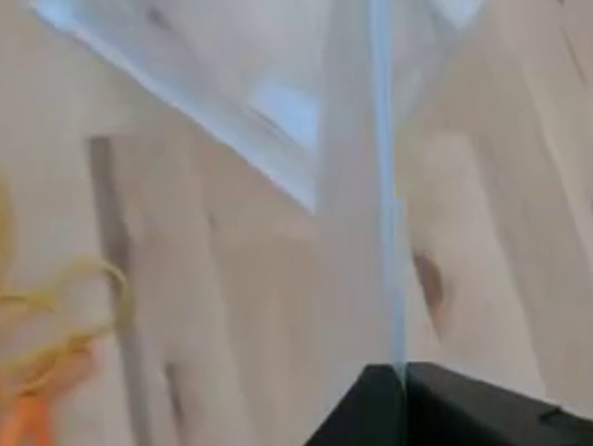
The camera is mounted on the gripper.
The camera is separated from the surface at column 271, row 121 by 13.3 inches.
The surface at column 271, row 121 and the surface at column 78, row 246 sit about 4.0 inches from each other.
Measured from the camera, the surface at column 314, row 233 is 12.7 inches away.
